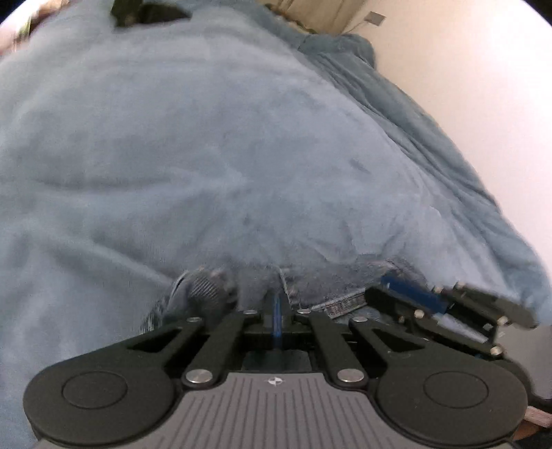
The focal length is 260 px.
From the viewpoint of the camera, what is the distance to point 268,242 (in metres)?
0.200

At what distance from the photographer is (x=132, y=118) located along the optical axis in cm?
23.2

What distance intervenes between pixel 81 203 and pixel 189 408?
0.193 meters

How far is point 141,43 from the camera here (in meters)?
0.403

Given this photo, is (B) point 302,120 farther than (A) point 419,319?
Yes

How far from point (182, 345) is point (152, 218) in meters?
0.133

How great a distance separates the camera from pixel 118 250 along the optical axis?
0.151 meters

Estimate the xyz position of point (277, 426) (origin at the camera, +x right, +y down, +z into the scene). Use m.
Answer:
(0.000, 0.039, 0.043)

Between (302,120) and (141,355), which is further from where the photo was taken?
(302,120)

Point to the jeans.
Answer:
(345, 297)

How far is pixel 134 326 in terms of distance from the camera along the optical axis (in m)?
0.129

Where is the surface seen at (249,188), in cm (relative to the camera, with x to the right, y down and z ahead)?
(-2.5, -4.5, 22.8)

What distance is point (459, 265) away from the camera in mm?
284

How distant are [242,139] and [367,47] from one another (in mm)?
1380

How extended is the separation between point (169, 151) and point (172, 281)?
0.448 feet

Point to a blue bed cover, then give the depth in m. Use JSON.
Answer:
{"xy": [214, 145], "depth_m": 0.247}

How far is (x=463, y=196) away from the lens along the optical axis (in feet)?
2.002

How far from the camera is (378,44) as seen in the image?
1109mm

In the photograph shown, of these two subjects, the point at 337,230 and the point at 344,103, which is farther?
the point at 344,103
